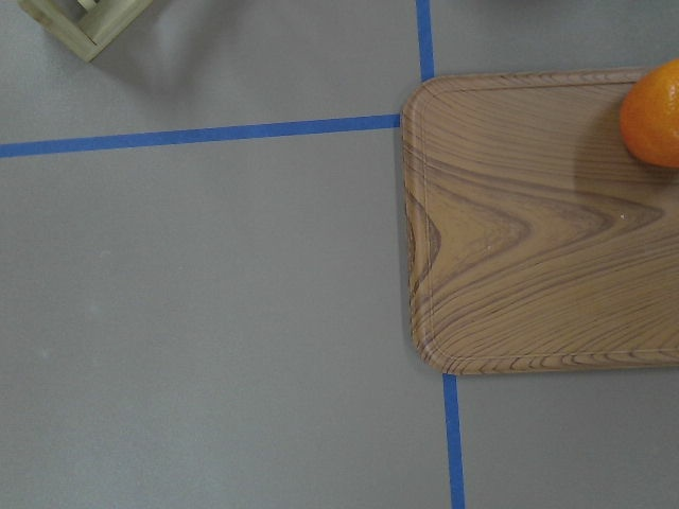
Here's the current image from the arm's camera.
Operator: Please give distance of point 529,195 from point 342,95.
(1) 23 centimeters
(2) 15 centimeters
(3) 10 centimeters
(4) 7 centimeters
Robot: (2)
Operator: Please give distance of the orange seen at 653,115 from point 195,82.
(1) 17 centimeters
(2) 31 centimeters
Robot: (2)
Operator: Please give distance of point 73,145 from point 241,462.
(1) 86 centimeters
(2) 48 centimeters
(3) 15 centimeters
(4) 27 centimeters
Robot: (4)
